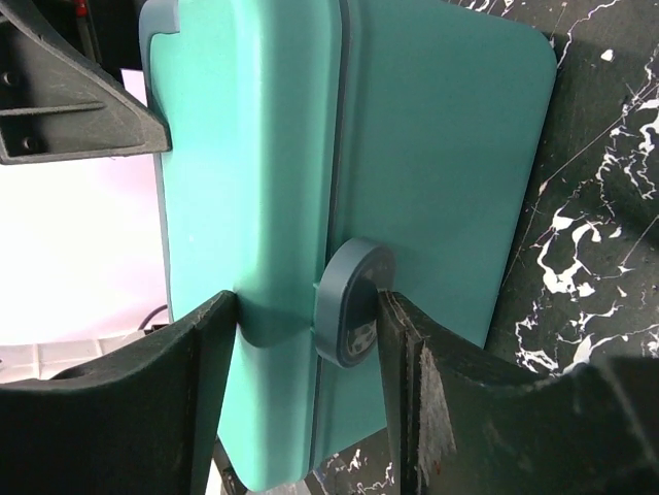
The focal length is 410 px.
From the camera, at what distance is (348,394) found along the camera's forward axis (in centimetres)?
18.0

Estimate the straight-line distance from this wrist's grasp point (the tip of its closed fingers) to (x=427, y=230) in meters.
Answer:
0.059

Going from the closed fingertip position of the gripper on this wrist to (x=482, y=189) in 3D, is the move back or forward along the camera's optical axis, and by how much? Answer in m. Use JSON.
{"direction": "forward", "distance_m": 0.032}

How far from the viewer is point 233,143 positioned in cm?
12.2

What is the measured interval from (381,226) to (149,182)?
644 millimetres

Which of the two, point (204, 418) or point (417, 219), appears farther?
point (417, 219)

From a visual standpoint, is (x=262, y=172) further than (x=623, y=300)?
No

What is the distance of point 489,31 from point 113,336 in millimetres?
888

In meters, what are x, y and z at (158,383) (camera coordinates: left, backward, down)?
(0.033, -0.076, 0.025)

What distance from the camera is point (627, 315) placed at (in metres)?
0.178

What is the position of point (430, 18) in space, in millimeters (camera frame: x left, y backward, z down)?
(-34, -136, -79)

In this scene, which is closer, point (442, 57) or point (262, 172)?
point (262, 172)

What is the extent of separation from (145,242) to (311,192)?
28.45 inches

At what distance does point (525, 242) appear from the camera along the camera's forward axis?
0.700ft

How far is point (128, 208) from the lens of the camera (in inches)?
27.77

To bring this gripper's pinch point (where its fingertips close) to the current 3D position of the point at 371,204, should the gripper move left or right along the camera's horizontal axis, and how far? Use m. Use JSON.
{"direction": "right", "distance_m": 0.023}

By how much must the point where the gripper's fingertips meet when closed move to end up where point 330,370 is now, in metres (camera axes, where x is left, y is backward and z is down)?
(-0.008, -0.017, 0.032)

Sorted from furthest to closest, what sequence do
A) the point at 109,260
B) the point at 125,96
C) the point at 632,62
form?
the point at 109,260, the point at 125,96, the point at 632,62

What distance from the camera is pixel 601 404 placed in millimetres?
36

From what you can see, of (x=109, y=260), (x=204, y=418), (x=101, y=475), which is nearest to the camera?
(x=101, y=475)

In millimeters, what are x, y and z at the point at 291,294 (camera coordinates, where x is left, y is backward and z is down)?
(13, -140, 15)

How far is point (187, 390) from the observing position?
0.092 metres

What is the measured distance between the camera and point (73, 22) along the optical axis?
0.785 ft

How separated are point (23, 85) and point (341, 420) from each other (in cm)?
21.8

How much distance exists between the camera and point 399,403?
0.111m

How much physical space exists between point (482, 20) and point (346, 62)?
73mm
